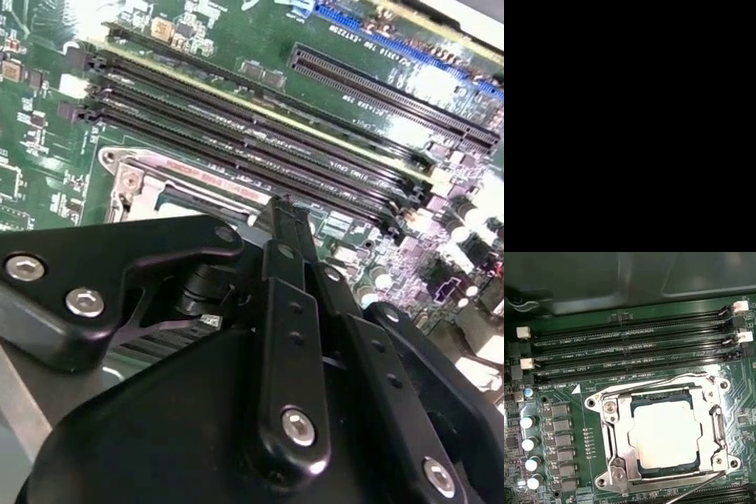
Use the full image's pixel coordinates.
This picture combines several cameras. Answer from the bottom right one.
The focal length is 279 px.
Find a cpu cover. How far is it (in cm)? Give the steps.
Location: (620, 438)
Endpoints: (603, 443), (724, 423)
Apparent size = √((724 - 603)² + (443 - 423)²) = 123 px
Physical size ≈ 8.5 cm
Depth = focal length · physical size / apparent size = 279 · 8.5 / 123 = 19.3 cm
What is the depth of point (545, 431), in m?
0.193
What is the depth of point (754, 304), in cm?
20.0
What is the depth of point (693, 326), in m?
0.195
